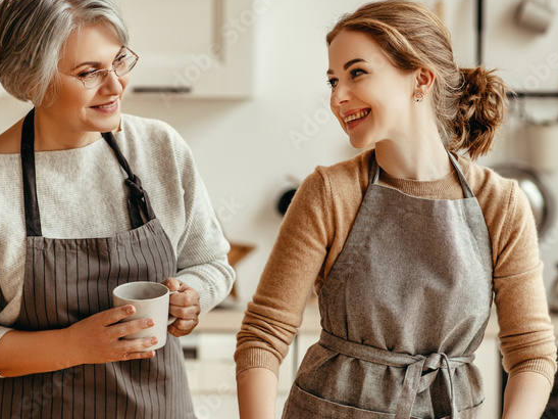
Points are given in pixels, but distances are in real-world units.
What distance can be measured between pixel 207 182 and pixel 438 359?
2.02 m

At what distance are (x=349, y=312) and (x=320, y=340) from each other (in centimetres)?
10

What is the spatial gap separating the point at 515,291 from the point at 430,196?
0.19m

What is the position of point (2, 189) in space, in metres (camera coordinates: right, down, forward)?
(-0.43, -0.03, 1.48)

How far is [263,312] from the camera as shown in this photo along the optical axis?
136 centimetres

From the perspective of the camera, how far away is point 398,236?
1418 mm

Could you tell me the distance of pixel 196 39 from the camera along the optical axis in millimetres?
2951

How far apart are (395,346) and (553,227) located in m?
2.07

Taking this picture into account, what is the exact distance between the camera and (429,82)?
4.71 feet

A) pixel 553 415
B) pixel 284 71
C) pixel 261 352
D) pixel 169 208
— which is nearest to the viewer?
pixel 261 352

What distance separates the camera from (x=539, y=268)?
142 centimetres

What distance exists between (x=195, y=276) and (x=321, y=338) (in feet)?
0.80

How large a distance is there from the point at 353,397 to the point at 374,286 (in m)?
0.17

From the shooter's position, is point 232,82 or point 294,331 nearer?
point 294,331

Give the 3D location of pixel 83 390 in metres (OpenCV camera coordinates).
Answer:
(-0.31, 0.29, 1.49)

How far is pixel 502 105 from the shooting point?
59.9 inches

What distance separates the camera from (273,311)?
1353mm

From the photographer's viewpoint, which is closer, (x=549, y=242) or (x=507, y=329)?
(x=507, y=329)

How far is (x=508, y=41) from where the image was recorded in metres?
3.31

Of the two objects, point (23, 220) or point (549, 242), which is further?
point (549, 242)

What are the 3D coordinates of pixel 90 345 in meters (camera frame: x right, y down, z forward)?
(-0.28, 0.20, 1.37)

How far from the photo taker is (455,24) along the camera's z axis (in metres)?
3.30

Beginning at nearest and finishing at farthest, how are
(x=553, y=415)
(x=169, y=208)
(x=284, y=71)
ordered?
(x=169, y=208), (x=553, y=415), (x=284, y=71)
